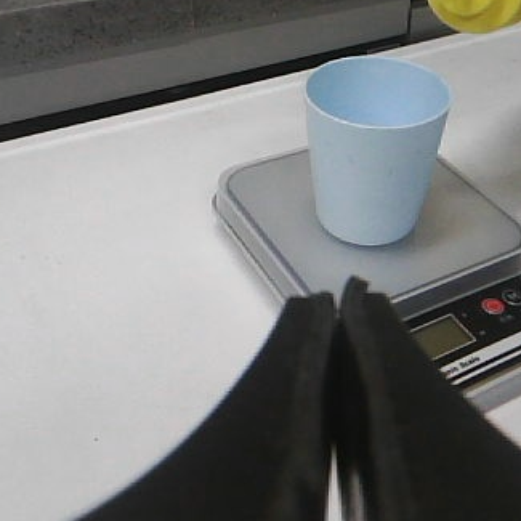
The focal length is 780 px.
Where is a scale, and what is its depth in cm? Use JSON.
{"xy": [496, 316], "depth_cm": 40.9}
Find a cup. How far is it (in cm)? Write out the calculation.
Pixel: (374, 108)
Endpoints: (378, 56), (378, 244)
Apparent size = 244 - 56 = 188 px
Actual size ≈ 10.2 cm
Depth = focal length × actual size / apparent size = 780 × 10.2 / 188 = 42.3 cm
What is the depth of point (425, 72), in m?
0.423
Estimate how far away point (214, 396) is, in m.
0.383
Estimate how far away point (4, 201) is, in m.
0.510
